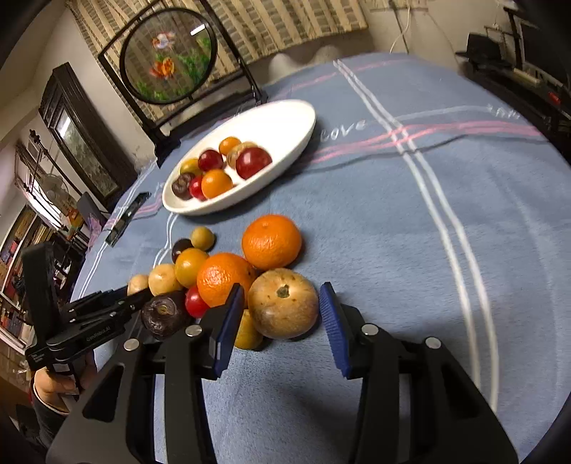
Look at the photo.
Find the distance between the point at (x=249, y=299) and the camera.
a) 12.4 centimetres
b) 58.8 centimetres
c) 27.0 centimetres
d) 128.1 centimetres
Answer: a
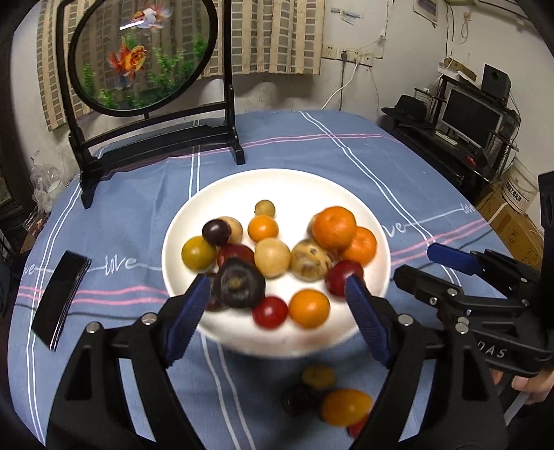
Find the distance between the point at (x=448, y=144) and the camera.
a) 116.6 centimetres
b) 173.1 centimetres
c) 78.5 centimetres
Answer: c
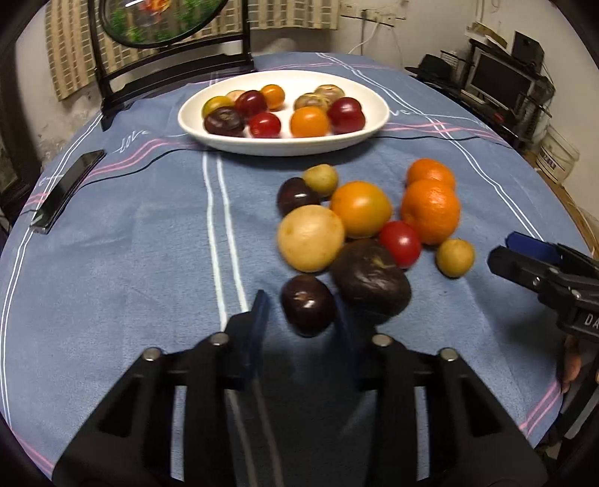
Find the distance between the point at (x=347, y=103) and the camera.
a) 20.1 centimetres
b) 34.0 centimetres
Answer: a
